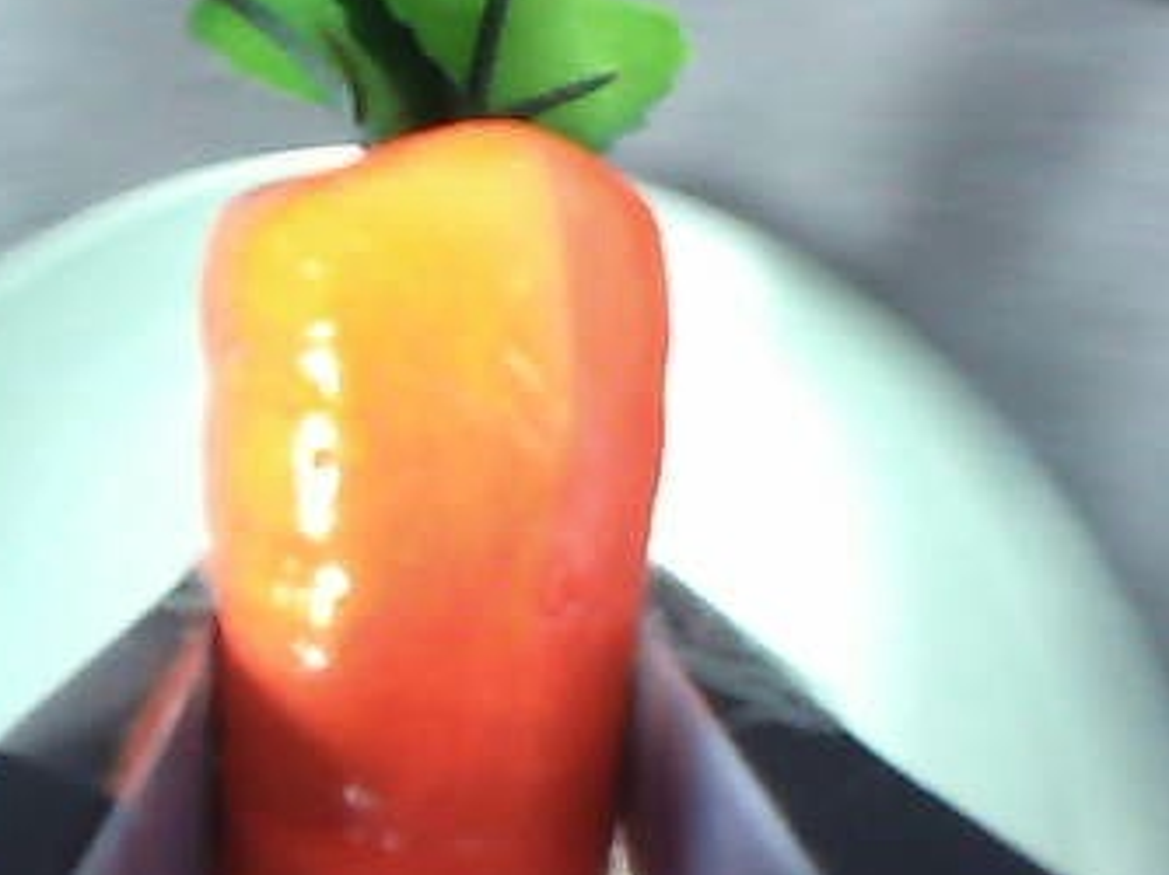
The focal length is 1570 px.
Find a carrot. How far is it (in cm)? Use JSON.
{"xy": [435, 316], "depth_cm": 10.5}
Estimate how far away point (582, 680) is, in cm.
10.9
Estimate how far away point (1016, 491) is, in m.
0.223
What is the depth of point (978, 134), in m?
0.243
